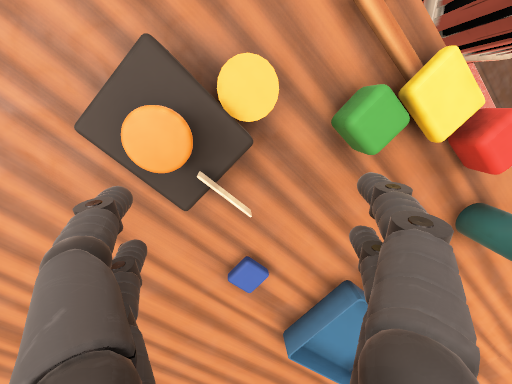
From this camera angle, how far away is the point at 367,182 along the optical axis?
118mm

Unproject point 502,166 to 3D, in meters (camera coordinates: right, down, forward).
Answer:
(0.314, -0.032, 0.274)

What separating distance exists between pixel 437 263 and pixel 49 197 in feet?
1.23

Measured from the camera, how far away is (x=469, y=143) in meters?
0.27

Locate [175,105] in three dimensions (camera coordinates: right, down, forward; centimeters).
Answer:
(-7.3, -7.9, 19.5)

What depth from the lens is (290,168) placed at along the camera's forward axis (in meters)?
0.29

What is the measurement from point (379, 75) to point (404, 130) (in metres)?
0.08

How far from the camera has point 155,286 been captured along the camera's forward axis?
1.115ft

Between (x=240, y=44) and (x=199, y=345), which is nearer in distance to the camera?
(x=240, y=44)

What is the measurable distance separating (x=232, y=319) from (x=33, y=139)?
38.5 centimetres

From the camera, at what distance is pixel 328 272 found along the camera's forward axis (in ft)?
1.22

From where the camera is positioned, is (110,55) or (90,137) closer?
(90,137)

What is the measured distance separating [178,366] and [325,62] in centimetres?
56.5

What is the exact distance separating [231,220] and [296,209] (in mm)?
97

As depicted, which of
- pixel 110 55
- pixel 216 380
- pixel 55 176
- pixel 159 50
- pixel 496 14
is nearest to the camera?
pixel 159 50

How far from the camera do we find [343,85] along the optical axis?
0.26 m

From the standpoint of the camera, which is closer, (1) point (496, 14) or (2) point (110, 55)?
(2) point (110, 55)

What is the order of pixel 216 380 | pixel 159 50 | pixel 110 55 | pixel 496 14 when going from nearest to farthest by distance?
1. pixel 159 50
2. pixel 110 55
3. pixel 496 14
4. pixel 216 380

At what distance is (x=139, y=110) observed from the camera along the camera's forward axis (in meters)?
0.16

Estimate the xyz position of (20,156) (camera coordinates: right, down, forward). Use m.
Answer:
(-0.273, -0.041, 0.250)

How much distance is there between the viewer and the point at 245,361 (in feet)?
1.42

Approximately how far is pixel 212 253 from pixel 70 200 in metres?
0.20

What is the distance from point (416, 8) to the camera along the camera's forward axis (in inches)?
9.52
